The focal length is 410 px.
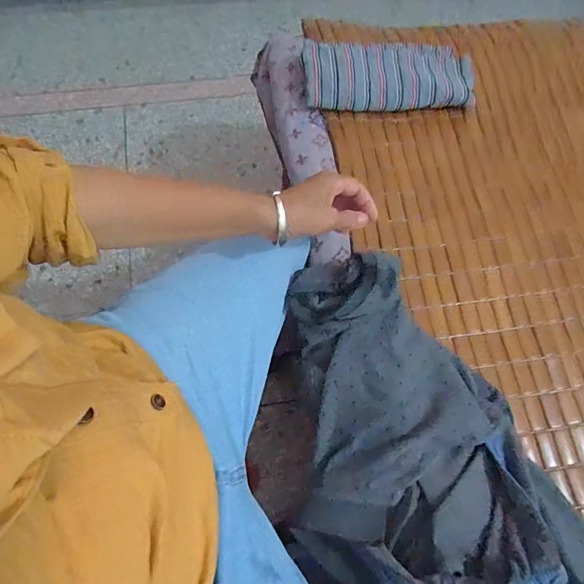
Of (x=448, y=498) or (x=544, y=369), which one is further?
(x=544, y=369)

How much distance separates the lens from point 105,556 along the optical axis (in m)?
0.23

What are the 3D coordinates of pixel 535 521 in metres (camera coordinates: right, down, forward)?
(0.231, 0.218, 0.390)

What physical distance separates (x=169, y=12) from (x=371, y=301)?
1.32 metres

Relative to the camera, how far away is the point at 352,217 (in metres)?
0.43

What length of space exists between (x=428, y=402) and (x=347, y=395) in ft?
0.29

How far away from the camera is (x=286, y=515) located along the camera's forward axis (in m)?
0.43

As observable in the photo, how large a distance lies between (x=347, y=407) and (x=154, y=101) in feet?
3.57

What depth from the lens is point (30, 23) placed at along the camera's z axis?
4.029 ft

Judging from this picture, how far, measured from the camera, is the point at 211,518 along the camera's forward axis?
32.2 centimetres

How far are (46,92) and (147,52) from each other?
317 mm

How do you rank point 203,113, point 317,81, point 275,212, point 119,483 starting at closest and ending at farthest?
point 119,483 < point 275,212 < point 317,81 < point 203,113

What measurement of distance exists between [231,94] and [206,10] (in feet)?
1.25

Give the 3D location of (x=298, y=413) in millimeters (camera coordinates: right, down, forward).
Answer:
(7, 139, 469)

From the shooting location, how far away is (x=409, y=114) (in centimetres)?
61.8

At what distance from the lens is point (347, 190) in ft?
1.43

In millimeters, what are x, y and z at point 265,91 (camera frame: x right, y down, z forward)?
(-43, -324, 667)

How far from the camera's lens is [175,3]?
4.303ft

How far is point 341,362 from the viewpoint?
1.568 ft

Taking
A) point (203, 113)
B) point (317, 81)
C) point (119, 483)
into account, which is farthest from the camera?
point (203, 113)

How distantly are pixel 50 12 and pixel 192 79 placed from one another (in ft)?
1.66

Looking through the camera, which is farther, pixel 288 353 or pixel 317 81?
pixel 317 81

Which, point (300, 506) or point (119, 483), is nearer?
point (119, 483)
